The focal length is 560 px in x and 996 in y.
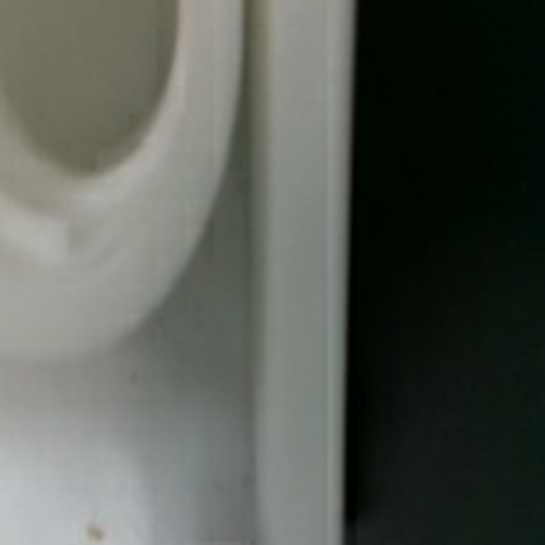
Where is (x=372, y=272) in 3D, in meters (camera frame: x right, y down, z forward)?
(0.018, 0.000, 0.102)

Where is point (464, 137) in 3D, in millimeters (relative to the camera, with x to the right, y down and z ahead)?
(33, -13, 100)

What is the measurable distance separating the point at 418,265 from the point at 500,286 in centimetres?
1.6

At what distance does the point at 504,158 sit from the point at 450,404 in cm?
2.7

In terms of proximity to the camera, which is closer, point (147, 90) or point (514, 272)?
point (147, 90)

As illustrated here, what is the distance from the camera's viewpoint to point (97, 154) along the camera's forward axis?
0.074m

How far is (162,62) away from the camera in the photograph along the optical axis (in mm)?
73

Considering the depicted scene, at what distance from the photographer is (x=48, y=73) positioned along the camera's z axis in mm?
72

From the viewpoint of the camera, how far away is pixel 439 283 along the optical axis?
0.340 ft

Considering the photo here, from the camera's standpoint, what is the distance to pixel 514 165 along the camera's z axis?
0.101m

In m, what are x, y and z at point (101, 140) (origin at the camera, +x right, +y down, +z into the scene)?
(-0.023, -0.010, 0.074)

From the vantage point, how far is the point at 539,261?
105mm

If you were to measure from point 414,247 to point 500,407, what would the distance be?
26 mm

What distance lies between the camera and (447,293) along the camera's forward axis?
0.104 m

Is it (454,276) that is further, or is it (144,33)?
(454,276)

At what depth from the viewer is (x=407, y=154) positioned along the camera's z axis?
0.099m

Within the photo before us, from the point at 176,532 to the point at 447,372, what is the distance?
0.054 meters

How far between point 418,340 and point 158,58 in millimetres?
57

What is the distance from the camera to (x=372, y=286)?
0.102m

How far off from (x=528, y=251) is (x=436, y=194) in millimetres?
19

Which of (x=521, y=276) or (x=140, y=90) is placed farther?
(x=521, y=276)
